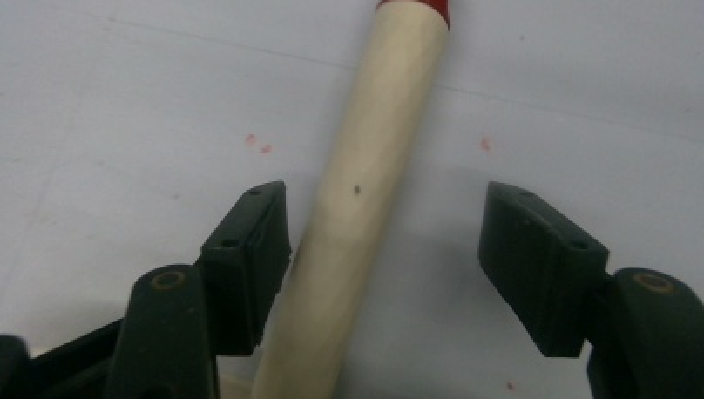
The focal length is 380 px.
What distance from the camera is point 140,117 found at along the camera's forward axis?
0.126 meters

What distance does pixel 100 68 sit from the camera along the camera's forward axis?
0.130 metres

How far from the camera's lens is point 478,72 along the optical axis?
0.129 meters

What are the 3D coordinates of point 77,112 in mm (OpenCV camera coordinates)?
(-92, -29, 127)

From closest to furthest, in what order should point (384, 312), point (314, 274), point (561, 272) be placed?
point (561, 272), point (314, 274), point (384, 312)

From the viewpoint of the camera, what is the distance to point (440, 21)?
0.104 meters

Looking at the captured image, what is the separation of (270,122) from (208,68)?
0.098 feet

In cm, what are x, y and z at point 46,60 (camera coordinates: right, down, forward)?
(-10.6, -4.8, 13.1)

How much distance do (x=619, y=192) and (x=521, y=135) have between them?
0.036m

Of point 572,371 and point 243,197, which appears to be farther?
point 572,371

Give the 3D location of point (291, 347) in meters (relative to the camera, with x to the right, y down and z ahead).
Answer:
(-0.016, 0.039, 0.099)

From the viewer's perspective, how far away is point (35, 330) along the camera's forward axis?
0.113 meters

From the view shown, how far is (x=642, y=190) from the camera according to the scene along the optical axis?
0.121 m

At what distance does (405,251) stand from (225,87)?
0.266 ft

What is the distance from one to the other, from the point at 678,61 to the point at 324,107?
123 millimetres

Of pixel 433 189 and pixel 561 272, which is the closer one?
pixel 561 272

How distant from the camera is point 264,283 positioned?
7.7 centimetres

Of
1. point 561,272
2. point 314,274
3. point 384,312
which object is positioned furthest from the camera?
point 384,312

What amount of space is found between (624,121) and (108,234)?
17.2cm

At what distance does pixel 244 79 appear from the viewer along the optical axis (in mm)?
129

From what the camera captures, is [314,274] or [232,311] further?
[314,274]

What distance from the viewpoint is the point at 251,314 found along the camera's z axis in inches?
2.82

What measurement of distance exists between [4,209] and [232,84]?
8.3cm
